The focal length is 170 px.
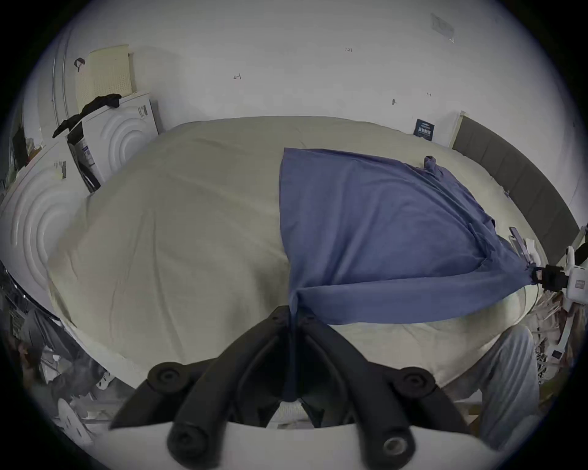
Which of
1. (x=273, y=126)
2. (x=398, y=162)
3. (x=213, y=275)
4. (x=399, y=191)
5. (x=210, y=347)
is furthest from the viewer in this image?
(x=273, y=126)

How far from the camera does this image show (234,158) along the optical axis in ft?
1.326

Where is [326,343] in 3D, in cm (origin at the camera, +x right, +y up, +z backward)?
(1.5, -5.1, -7.1)

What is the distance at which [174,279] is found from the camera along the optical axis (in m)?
0.193

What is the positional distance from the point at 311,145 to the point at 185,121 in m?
1.048

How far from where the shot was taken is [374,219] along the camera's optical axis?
25.9cm

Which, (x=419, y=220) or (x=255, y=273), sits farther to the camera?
(x=419, y=220)

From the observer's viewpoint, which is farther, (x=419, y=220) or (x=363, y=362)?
(x=419, y=220)

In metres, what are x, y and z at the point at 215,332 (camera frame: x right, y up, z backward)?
(-0.086, -0.106, -0.158)

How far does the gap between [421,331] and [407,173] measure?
385 mm

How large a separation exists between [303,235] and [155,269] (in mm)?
228

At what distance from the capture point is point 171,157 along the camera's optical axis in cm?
44.8

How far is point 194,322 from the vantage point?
16.2 cm

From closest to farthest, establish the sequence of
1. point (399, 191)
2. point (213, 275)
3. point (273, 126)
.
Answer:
point (213, 275) < point (399, 191) < point (273, 126)

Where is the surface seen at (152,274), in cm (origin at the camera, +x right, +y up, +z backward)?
(-20.8, -5.7, -19.5)

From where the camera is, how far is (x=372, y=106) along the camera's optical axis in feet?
2.713

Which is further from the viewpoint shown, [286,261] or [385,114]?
[385,114]

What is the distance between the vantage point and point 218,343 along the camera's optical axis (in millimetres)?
150

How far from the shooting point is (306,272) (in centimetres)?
20.4

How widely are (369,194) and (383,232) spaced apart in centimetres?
9.4

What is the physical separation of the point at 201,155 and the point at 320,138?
0.380m

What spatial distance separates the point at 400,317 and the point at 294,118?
37.02 inches

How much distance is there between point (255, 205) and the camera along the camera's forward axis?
0.933ft
